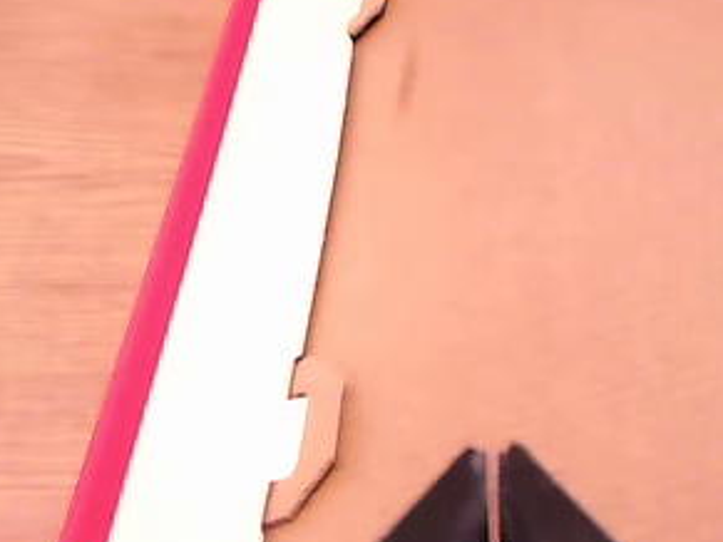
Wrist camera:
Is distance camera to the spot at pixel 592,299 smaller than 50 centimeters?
yes

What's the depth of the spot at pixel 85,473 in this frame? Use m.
I'd estimate 0.226 meters.

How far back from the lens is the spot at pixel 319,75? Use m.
It's roughly 0.350 meters from the lens.

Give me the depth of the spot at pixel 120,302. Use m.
Depth: 0.301 meters.

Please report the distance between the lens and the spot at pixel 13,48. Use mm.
Somewhere near 386 millimeters.

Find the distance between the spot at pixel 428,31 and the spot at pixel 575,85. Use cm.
Close to 8.0 centimeters.

